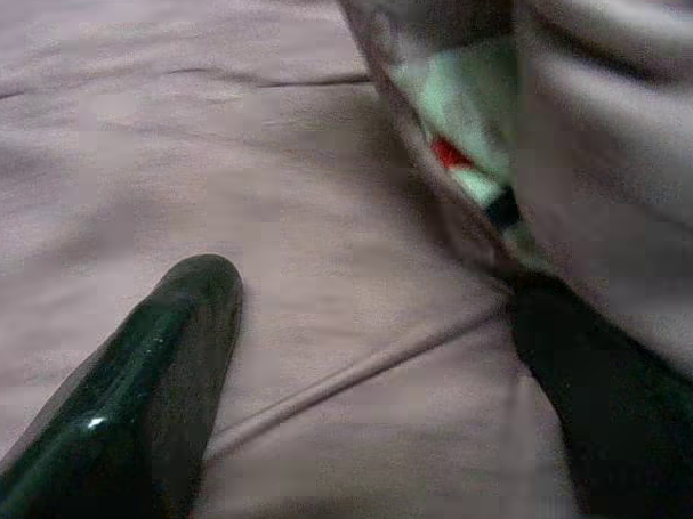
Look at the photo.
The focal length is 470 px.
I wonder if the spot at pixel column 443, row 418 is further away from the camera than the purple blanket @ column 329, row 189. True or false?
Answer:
false
